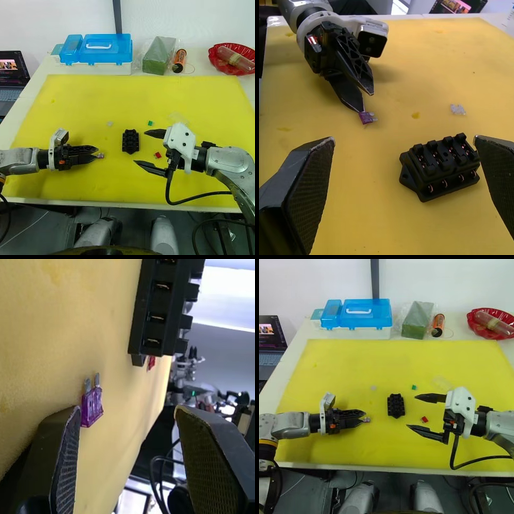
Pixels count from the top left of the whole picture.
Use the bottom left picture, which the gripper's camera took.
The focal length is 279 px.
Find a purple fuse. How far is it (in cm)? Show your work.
Location: (92, 405)
Edges: (90, 379), (92, 424)
Apparent size = √((92 − 90)² + (424 − 379)²) = 45 px
True size ≈ 2.0 cm
Depth = focal length × true size / apparent size = 279 × 2.0 / 45 = 12.4 cm
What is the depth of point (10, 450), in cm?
7.2
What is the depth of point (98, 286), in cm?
10.9
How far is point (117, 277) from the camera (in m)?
0.129
